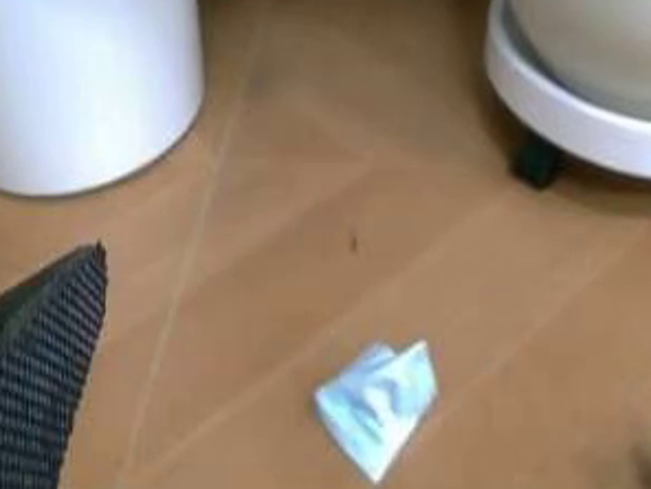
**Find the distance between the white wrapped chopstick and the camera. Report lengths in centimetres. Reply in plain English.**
There isn't a white wrapped chopstick in this view.

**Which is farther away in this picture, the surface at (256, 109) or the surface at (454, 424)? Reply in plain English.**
Looking at the surface at (256, 109) and the surface at (454, 424), the one further back is the surface at (256, 109).

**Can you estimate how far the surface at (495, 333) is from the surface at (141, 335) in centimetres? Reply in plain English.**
Measured in 3D, the distance from the surface at (141, 335) to the surface at (495, 333) is 37.0cm.

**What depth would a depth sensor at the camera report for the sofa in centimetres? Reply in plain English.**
I don't see any sofa in this image.

